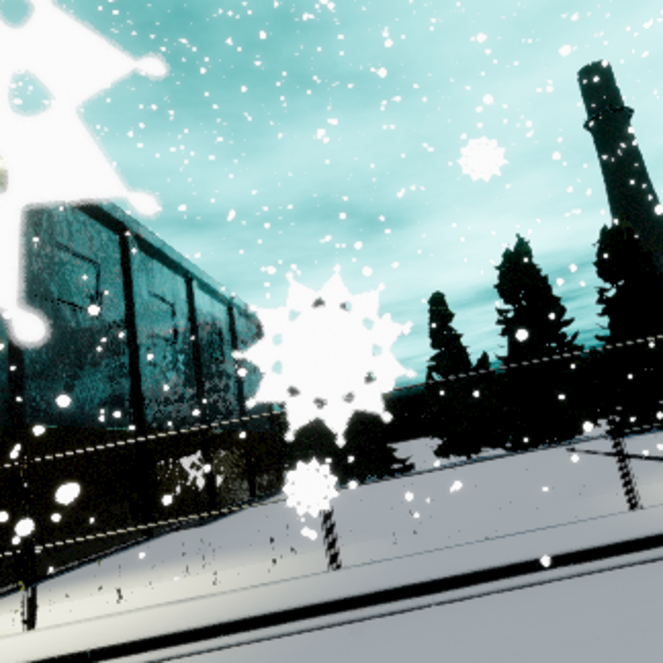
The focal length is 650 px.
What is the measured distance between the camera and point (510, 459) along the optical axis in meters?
36.4

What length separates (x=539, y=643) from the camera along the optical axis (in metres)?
7.01

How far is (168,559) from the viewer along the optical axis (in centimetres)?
2190

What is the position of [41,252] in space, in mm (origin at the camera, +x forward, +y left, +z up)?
(27847, 11559, 3351)

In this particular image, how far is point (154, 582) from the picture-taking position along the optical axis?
57.1 feet

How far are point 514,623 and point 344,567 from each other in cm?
503

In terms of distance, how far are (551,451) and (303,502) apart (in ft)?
121

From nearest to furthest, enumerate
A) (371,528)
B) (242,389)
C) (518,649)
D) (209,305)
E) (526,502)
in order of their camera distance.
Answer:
(518,649) < (526,502) < (371,528) < (209,305) < (242,389)

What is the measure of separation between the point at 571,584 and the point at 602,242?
32.5m

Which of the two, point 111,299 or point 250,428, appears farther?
point 250,428

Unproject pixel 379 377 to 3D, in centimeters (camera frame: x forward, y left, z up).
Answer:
(78, -6, -5)

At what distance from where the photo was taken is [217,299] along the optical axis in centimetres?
5217

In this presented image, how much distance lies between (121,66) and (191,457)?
139 ft

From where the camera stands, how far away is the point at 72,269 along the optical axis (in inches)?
1200

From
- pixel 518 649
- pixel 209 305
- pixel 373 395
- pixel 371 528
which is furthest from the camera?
pixel 209 305

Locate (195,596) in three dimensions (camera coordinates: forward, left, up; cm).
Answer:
(1299, 239, -477)

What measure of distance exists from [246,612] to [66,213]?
24.5 meters

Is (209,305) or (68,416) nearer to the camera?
(68,416)

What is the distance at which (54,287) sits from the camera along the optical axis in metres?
28.4

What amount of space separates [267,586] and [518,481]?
13195 mm

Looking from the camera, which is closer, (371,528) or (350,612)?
(350,612)

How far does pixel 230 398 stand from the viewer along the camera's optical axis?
170ft

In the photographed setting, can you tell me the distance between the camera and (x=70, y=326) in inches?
1153
